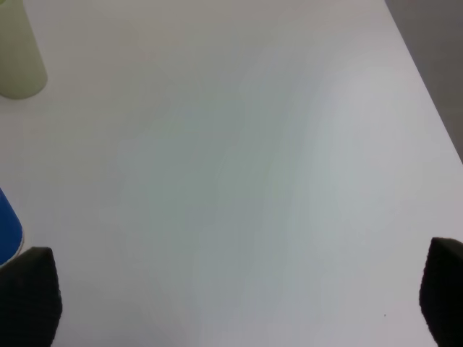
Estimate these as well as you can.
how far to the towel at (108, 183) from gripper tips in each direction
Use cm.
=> The camera can't see the towel from here.
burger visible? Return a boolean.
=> false
Give a pixel on the pale green cup, and its distance along the optical axis in cm.
=> (18, 54), 40.1 cm
